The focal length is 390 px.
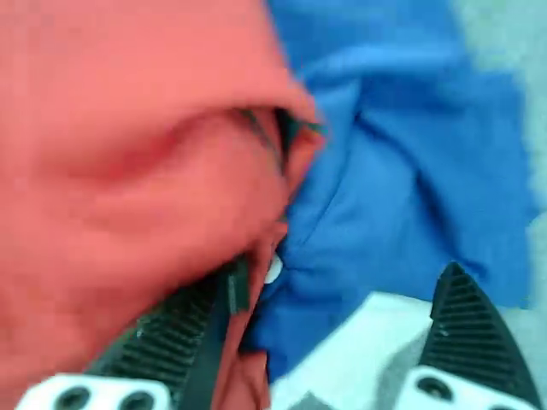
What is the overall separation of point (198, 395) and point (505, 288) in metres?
0.155

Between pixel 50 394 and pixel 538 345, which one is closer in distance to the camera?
pixel 50 394

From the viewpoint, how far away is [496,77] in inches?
7.10

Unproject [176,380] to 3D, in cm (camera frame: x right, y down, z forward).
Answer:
(-1.8, 3.7, 8.0)

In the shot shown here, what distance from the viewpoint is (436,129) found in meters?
0.178

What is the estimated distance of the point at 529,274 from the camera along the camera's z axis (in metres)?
0.187

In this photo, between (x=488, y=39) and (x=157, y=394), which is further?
(x=488, y=39)

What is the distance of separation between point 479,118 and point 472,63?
0.027m

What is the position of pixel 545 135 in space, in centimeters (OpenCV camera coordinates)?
(13.9, -3.3, 19.2)

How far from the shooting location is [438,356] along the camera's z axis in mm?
84

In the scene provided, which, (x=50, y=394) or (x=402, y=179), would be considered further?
(x=402, y=179)

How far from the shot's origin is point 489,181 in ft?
0.591

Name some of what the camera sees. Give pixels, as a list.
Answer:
- red shirt (129, 171)
- blue shirt (410, 154)

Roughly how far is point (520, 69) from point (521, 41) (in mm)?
14

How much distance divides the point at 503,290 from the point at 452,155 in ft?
0.218

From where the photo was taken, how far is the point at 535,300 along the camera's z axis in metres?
0.194

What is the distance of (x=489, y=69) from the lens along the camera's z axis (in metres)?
0.187

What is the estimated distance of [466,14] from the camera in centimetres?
18.4
